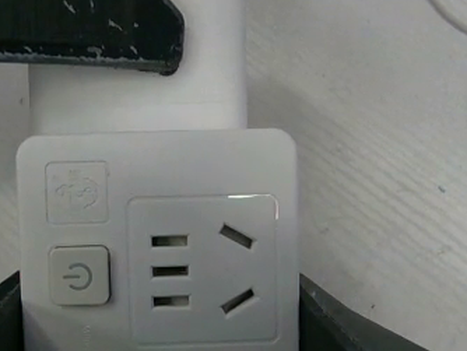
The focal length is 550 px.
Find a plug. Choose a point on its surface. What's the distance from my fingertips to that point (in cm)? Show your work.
Where the fingertips would meet: at (162, 280), depth ≈ 14.9 cm
Plug: at (161, 269), depth ≈ 11.6 cm
Forward = object depth − fingertip depth = 11.6 − 14.9 = -3.3 cm
Right of the fingertips ≈ 0.0 cm
Down from the fingertips ≈ -0.6 cm
Straight-line distance = √(forward² + right² + down²) = √((-3.3)² + 0.0² + (-0.6)²) = 3.4 cm
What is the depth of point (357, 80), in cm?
20.5
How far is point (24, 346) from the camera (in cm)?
11.7
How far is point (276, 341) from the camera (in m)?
0.12
